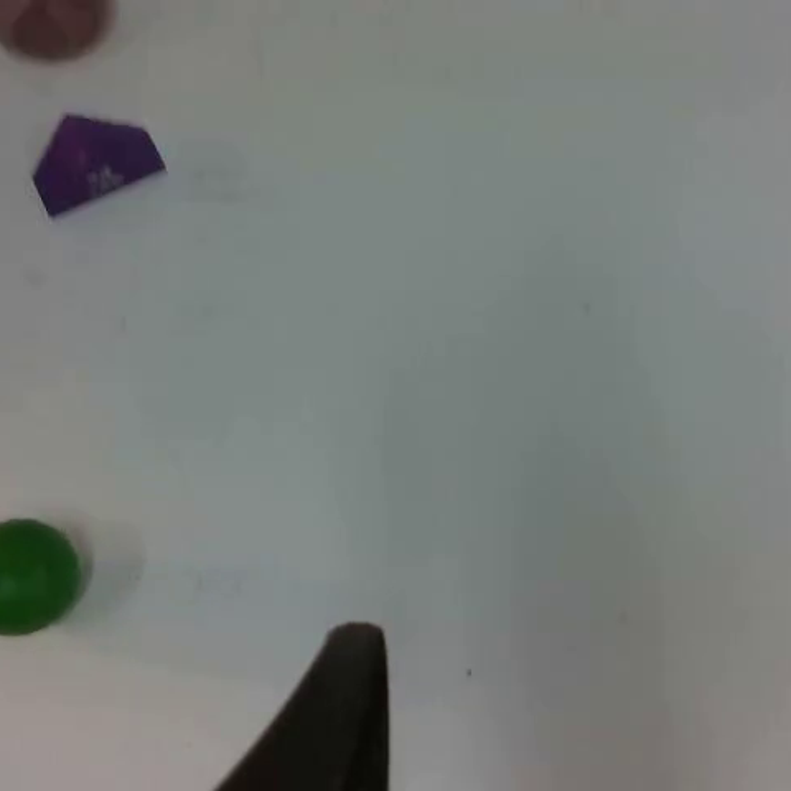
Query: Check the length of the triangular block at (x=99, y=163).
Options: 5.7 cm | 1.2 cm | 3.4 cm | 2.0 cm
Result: 5.7 cm
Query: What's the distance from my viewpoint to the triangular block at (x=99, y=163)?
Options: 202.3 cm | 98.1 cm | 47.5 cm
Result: 47.5 cm
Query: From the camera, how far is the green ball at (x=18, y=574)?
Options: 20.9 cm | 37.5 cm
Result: 37.5 cm
